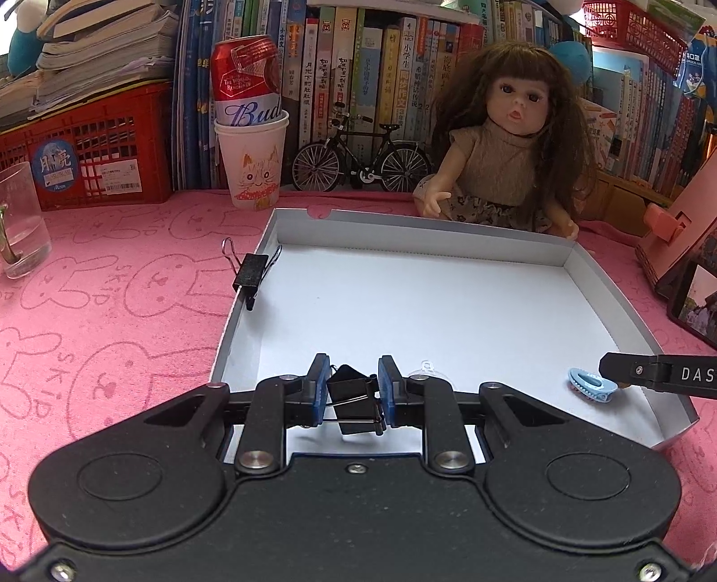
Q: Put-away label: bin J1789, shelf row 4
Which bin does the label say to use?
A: Bin J1789
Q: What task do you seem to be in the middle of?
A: I seem to be moving a black binder clip at the shallow white box.
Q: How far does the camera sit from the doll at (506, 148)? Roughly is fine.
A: 30 cm.
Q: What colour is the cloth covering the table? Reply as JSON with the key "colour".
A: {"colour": "pink"}
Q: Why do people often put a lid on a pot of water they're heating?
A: So it boils faster
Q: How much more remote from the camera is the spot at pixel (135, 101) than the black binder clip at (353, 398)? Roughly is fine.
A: 13 cm.
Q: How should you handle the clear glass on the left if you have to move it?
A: Grip it gently and keep it upright.
